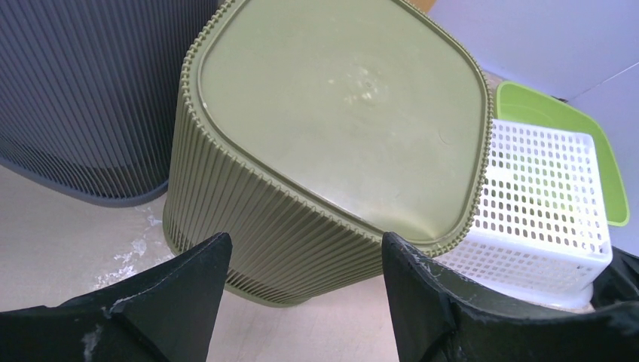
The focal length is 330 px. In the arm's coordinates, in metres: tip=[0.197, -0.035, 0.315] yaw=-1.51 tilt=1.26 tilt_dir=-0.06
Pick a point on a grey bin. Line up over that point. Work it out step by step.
Grey bin: pixel (92, 53)
Spot straight below the gripper: (300, 241)
Gap right in the image ≈ -0.125 m
Gap up in the image ≈ 0.117 m
Image right, in the arm's axes = (cos(yaw), sin(yaw)) = (cos(-1.51), sin(-1.51)) = (0.061, -0.998)
Image up, in the arm's axes = (-sin(yaw), cos(yaw)) = (0.998, 0.061)
Move = gap right × image right + gap up × image up = -0.125 × (0.061, -0.998) + 0.117 × (0.998, 0.061) = (0.109, 0.132) m
Goal = tip + move = (0.197, -0.035) + (0.109, 0.132) = (0.306, 0.097) m
Length of the move = √(0.109² + 0.132²) = 0.171 m
Already lined up (within 0.02 m)? 0.171 ≥ 0.02, so no
